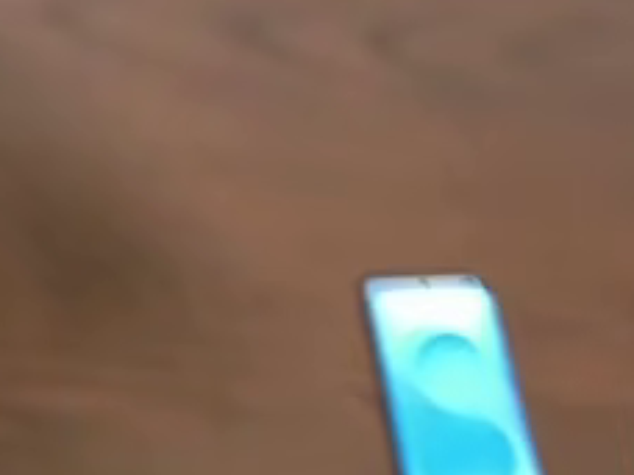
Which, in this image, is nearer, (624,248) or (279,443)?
(279,443)

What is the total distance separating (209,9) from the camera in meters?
0.564

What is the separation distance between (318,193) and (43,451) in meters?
0.212

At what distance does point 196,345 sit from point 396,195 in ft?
0.518

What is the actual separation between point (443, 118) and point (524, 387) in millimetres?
179

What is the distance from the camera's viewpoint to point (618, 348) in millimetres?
534

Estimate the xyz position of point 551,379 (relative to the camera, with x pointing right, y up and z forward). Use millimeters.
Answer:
(130, -80, 509)

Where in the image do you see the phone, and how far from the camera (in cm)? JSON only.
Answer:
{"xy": [462, 429], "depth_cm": 46.9}

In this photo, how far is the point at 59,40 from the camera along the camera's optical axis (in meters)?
0.519

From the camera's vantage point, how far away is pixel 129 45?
1.744 ft

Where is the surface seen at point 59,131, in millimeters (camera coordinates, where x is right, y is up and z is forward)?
(-141, 57, 489)

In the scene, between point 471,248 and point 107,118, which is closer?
point 107,118

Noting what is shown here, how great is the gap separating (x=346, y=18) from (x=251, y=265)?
7.88 inches

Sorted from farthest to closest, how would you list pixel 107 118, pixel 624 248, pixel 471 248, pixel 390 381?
1. pixel 624 248
2. pixel 471 248
3. pixel 107 118
4. pixel 390 381

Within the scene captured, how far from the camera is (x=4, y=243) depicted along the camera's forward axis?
0.448m

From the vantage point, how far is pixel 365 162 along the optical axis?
1.785ft

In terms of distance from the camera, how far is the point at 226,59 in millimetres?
550

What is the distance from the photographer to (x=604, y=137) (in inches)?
24.26
